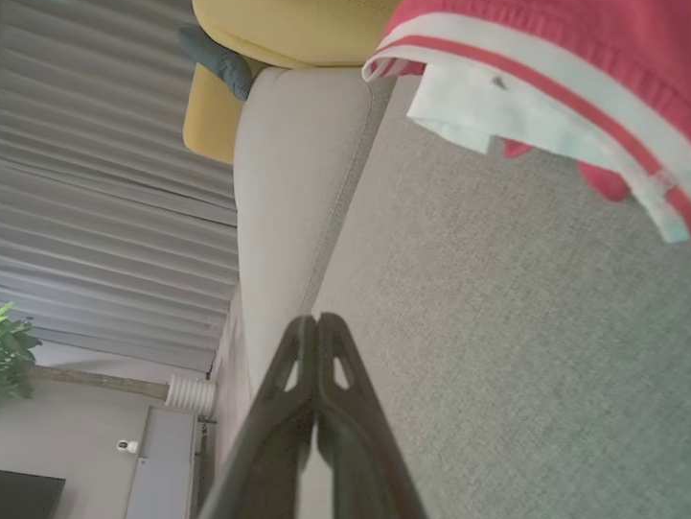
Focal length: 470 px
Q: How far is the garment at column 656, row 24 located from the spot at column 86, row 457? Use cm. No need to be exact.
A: It comes to 367 centimetres.
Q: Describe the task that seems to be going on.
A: The gripper seems to be about to pick up or handle a piece of clothing.
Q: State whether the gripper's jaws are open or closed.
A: The gripper's jaws are closed, with their tips together.
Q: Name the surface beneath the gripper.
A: It is a grey fabric surface that looks like a sofa seat.
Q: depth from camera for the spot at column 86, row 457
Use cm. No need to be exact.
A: Looks like 298 centimetres.
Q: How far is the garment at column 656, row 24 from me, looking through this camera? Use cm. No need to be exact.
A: Close to 12 centimetres.
